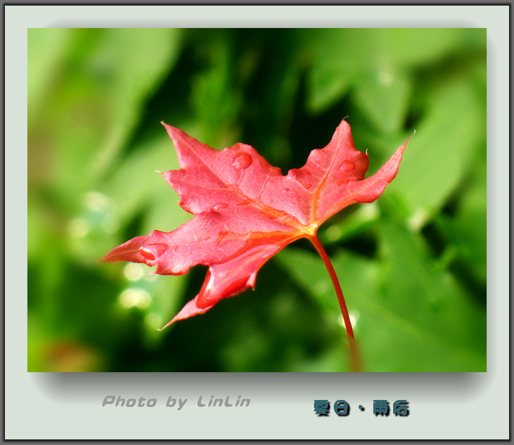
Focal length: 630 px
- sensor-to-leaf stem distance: 132 millimetres
